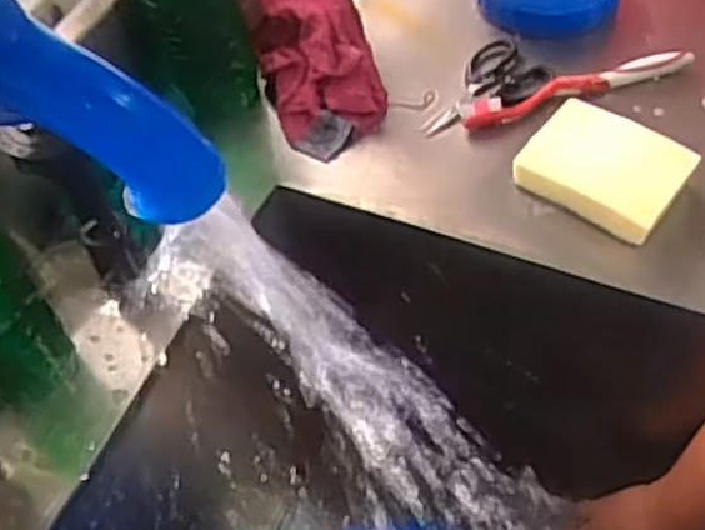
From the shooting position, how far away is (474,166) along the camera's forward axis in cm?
63.5

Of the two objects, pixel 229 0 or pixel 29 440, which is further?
pixel 229 0

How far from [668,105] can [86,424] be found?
45.7 cm

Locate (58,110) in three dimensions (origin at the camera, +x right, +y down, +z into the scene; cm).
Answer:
(-5.6, -3.0, 17.6)

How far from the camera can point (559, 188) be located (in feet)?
1.876

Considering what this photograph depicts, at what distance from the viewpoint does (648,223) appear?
1.804 feet

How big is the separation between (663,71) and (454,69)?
0.518 feet

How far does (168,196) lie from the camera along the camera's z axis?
0.189 metres

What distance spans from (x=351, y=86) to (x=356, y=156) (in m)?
0.052

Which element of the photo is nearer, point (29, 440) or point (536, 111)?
point (29, 440)

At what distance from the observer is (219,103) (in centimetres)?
66.9

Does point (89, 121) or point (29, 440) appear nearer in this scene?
point (89, 121)

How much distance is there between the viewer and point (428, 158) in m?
0.643

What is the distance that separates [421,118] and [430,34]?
8.6 cm

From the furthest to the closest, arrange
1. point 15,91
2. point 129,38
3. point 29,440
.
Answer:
point 129,38 → point 29,440 → point 15,91

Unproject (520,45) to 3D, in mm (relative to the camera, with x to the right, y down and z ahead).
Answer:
(131, -171, 683)

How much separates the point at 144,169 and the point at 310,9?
50.2 centimetres

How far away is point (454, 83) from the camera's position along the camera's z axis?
2.216 feet

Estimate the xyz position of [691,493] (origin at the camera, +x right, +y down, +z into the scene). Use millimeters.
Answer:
(224, 151, 566)

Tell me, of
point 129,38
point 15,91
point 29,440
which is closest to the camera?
point 15,91

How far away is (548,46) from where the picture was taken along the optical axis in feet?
2.231

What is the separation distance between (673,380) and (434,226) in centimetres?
23.9

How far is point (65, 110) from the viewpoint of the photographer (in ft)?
0.580
